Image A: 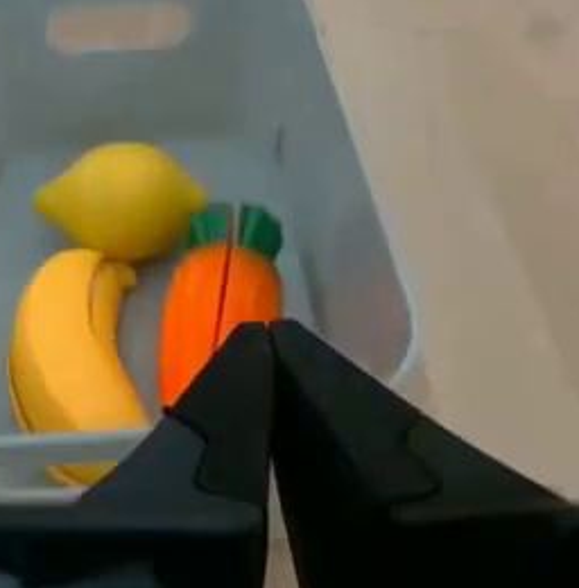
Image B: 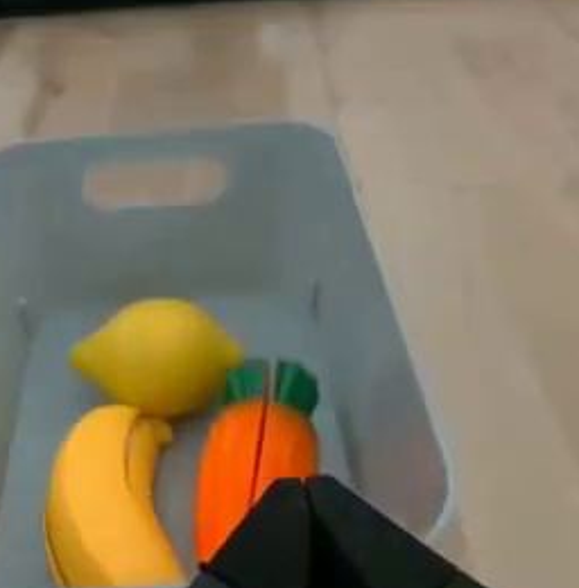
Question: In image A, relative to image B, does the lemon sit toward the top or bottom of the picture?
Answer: top

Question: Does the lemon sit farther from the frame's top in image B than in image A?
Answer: yes

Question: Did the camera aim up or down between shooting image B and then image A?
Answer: down

